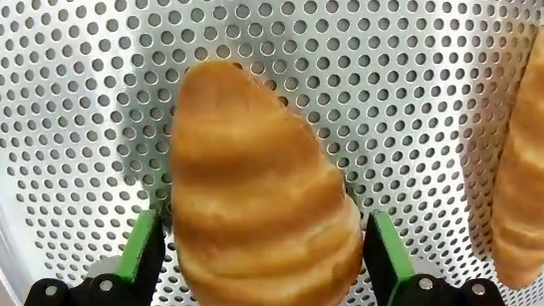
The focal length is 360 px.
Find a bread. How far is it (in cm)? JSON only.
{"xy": [268, 237], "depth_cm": 10.4}
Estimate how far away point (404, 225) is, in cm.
15.9
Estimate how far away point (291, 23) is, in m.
0.126
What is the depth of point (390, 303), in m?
0.095
